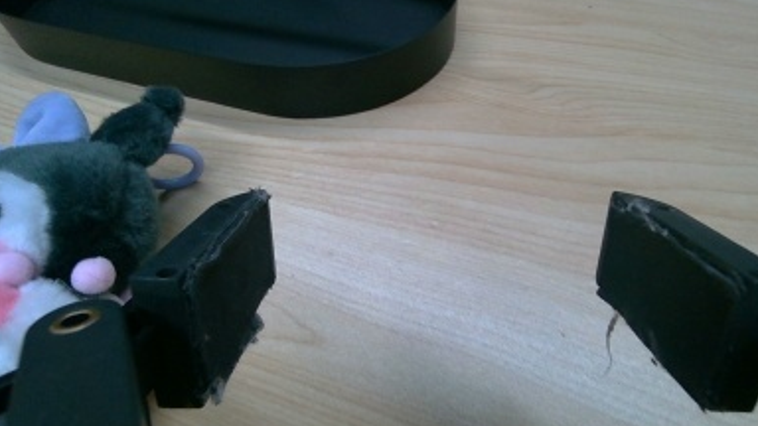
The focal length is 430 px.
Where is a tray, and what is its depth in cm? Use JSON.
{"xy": [289, 40], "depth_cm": 25.5}
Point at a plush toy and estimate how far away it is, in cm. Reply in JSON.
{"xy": [70, 225], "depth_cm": 11.7}
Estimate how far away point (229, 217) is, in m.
0.083
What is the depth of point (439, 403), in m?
0.127
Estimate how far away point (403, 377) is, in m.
0.132
